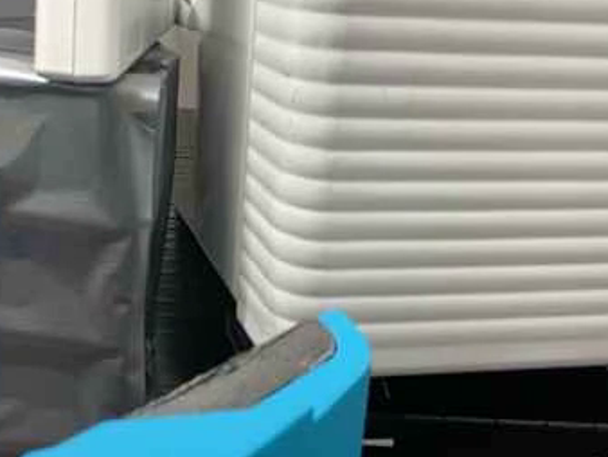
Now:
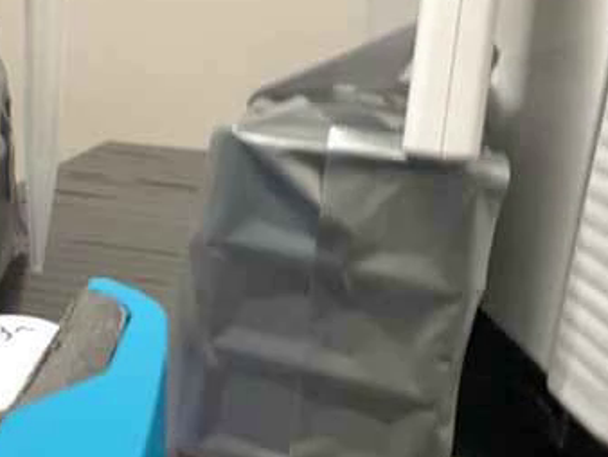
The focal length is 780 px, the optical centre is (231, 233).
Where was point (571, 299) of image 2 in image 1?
[246, 225]
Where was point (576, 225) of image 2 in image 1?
[246, 148]
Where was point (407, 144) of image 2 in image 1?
[39, 64]
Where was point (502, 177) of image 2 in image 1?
[152, 98]
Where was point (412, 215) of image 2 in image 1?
[64, 145]
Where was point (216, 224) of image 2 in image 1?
out of view
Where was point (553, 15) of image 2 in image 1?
out of view
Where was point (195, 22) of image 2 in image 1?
out of view
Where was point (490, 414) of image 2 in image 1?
[217, 352]
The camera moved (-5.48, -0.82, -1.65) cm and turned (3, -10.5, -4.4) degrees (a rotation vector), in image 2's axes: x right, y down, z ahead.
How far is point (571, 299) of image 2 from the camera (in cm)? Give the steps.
In image 1: (246, 225)
Lens distortion: small
Without the rotation = (246, 225) rotated by (-3, 10.5, 4.4) degrees = (390, 273)
Parallax in x = 390 - 571 = -181 px
Pixels from centre = 390 - 231 = 159 px
Depth = (focal length * move right - pixels from centre * move ahead) / parallax = (780 * (-5.48) - 159 * (-1.65)) / (-181) = (-4274.4 - (-262.35)) / (-181) = -4012.05 / (-181) = 22.2 cm
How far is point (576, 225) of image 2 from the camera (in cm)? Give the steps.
In image 1: (246, 148)
Lens distortion: small
Without the rotation = (246, 148) rotated by (-3, 10.5, 4.4) degrees = (396, 195)
Parallax in x = 396 - 576 = -180 px
Pixels from centre = 396 - 231 = 165 px
Depth = (focal length * move right - pixels from centre * move ahead) / parallax = (780 * (-5.48) - 165 * (-1.65)) / (-180) = (-4274.4 - (-272.25)) / (-180) = -4002.15 / (-180) = 22.2 cm
